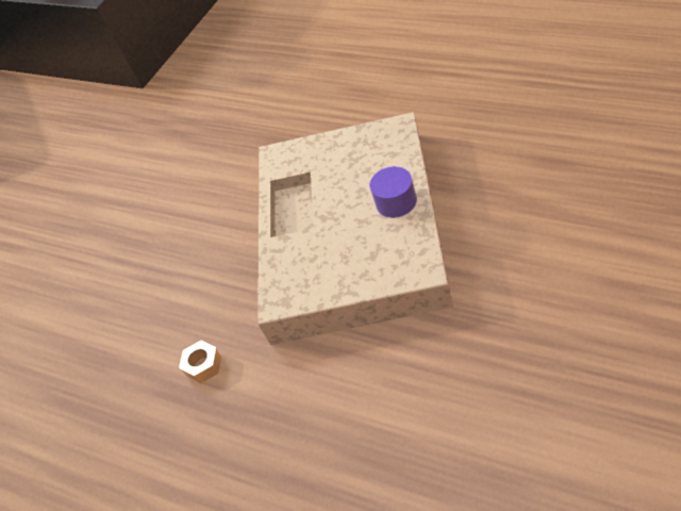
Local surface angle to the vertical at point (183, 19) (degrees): 0 degrees
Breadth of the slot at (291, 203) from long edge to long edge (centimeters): 2.3 cm
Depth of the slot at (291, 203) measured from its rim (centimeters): 0.8 cm
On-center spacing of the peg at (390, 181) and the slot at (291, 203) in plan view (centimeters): 5.7 cm
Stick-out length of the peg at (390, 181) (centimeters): 1.5 cm
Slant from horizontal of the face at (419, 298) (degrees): 90 degrees
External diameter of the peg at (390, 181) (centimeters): 2.1 cm
